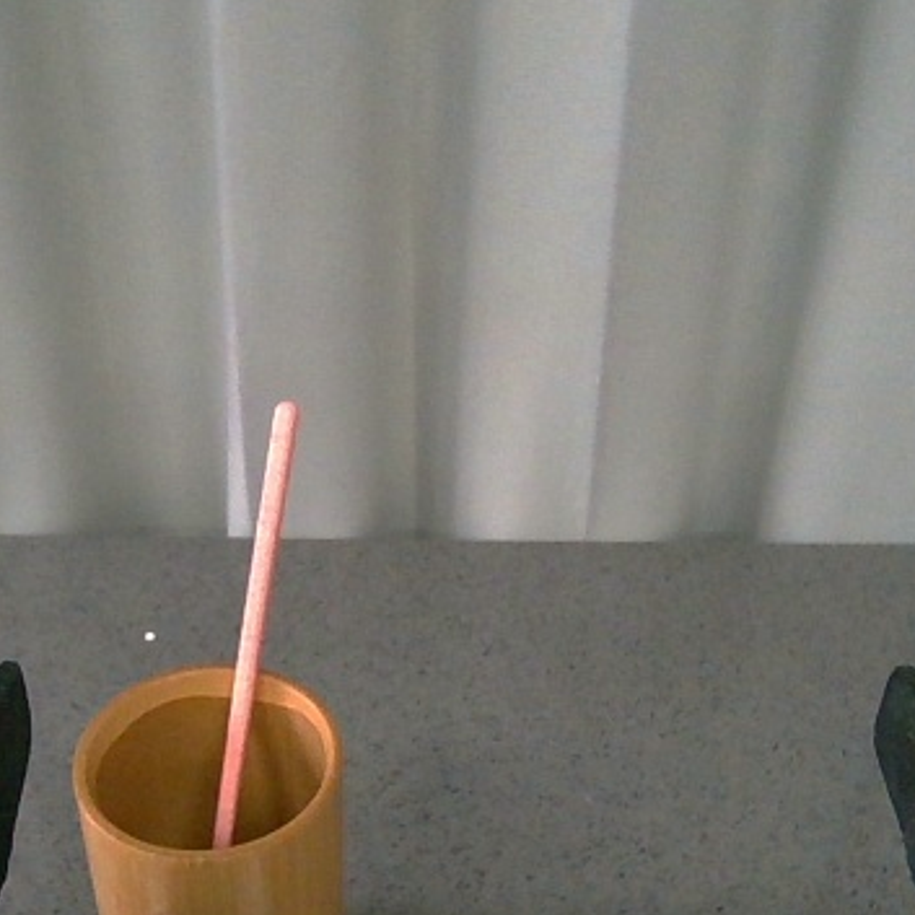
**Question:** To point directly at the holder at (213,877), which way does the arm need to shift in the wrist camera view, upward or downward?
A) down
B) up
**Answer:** A

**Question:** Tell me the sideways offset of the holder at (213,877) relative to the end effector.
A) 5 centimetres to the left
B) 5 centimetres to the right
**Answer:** A

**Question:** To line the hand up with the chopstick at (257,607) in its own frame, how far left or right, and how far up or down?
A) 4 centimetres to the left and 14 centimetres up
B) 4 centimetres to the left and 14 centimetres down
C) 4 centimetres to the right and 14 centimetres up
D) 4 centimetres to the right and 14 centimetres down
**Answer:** B

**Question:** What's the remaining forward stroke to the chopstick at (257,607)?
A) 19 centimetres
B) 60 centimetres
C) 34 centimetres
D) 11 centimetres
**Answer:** A

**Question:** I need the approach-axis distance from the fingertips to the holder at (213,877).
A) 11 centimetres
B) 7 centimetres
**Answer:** A

